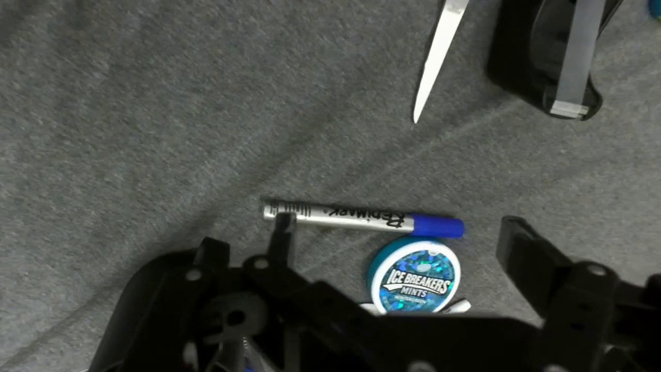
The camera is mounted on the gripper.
What distance is the mint tin at pixel x=418, y=276 from the camera at? In metres, please. Roughly is fine. Number only. 0.31
How much distance separates the camera from the blue-capped marker at pixel x=346, y=217? In metres, please. Roughly is fine. Number only. 0.28
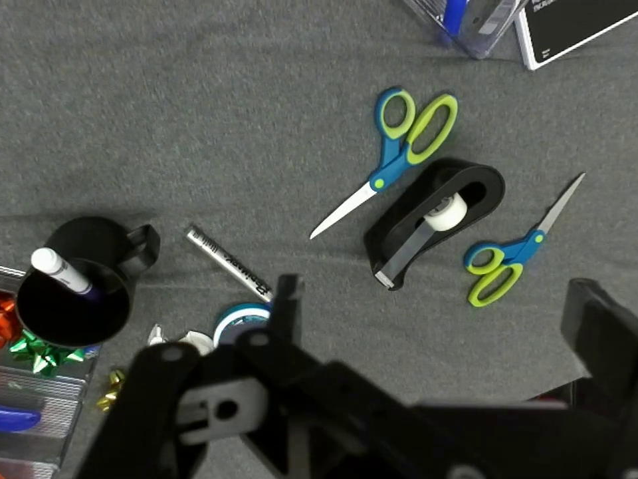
What distance is the tape dispenser at pixel x=382, y=233 from the camera at? In metres, please. Roughly is fine. Number only. 0.51
How much distance separates the camera from the blue marker at pixel x=226, y=261? In metres, please. Roughly is fine. Number only. 0.51
